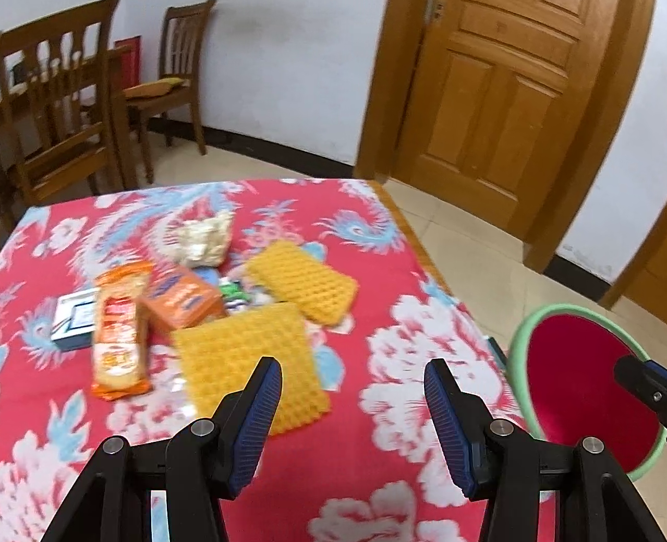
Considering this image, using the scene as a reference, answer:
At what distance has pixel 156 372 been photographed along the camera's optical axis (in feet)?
0.678

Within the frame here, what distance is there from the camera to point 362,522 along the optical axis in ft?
0.491

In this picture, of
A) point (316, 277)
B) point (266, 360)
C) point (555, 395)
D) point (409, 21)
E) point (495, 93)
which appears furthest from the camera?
point (495, 93)

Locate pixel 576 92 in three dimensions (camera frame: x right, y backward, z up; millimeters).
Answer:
(991, -900, 763)

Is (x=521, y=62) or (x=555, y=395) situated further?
(x=521, y=62)

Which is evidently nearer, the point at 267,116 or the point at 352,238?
the point at 352,238

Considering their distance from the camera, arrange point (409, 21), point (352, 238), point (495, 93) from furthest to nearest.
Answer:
point (495, 93), point (409, 21), point (352, 238)

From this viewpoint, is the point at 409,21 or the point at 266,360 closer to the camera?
the point at 266,360

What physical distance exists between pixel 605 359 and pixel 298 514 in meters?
0.443

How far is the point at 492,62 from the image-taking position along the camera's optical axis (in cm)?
105.4

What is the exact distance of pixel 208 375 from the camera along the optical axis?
16.6 centimetres

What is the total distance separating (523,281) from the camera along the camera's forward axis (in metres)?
1.186

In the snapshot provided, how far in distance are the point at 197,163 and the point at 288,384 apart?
5.710ft

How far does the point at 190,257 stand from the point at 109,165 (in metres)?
1.019

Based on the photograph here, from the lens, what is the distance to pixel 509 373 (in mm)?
274

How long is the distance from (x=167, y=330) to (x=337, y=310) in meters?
0.130

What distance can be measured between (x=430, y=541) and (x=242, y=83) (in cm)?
181.6

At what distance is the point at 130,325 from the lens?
0.193 m

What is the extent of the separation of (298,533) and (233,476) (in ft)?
0.424

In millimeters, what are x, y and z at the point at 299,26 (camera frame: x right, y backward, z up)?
(-174, -1129, 1090)

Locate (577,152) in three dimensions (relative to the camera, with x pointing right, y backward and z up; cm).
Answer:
(97.4, -96.2, 49.4)

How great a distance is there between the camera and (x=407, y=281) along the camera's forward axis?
30.6cm

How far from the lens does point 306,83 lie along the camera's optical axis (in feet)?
4.257
